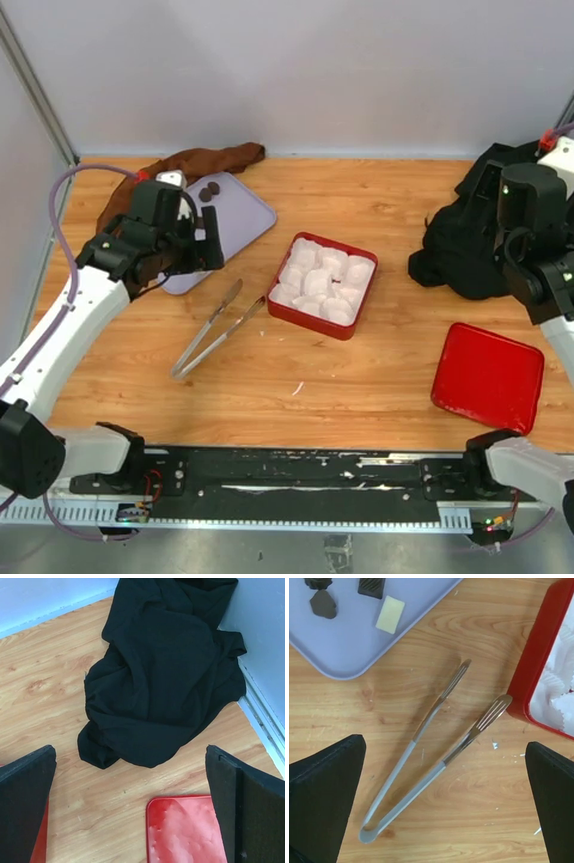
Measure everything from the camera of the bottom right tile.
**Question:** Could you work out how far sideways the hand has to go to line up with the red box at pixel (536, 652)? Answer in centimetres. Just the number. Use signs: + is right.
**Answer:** +10.1

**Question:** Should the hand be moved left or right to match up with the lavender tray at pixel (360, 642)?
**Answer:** left

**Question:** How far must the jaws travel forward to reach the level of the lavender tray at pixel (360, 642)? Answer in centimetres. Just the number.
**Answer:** 17.5

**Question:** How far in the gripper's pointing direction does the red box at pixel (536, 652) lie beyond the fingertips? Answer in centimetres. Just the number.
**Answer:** 17.4

